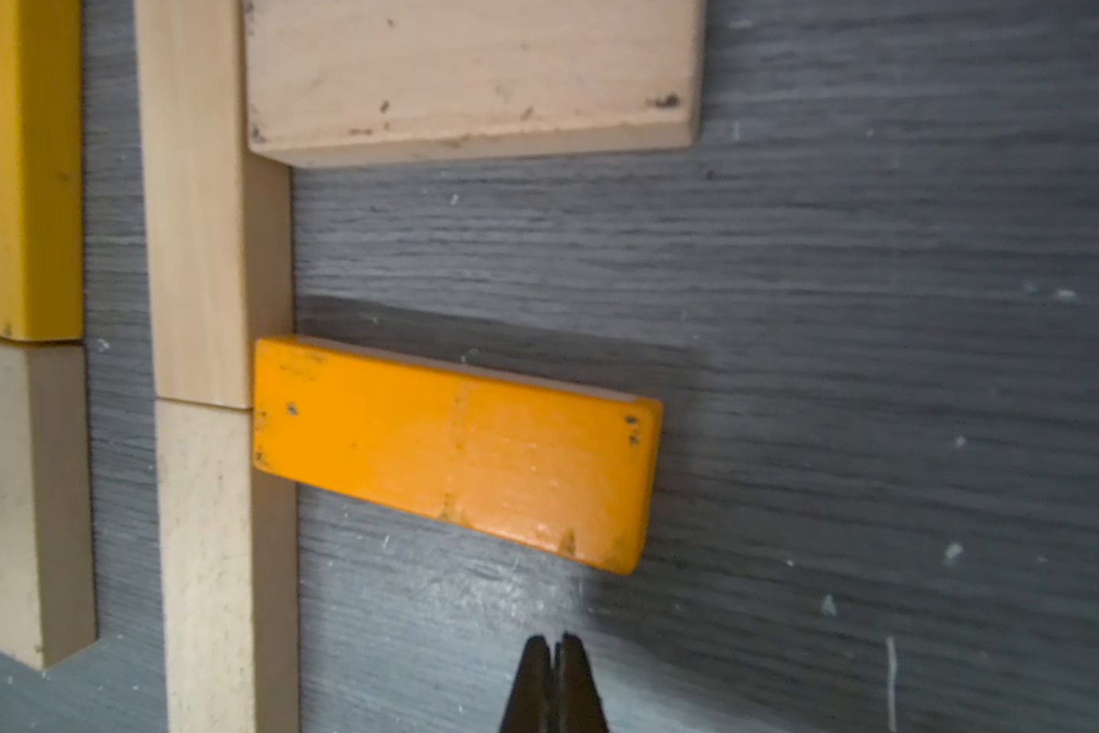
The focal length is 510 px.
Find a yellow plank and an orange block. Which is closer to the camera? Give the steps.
Yellow plank: pixel (15, 0), depth ≈ 12.4 cm
Orange block: pixel (502, 454), depth ≈ 9.6 cm
Depths: 9.6 < 12.4
Closer: orange block
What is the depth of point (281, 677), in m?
0.129
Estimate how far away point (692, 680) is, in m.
0.101
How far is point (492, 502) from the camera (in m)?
0.097
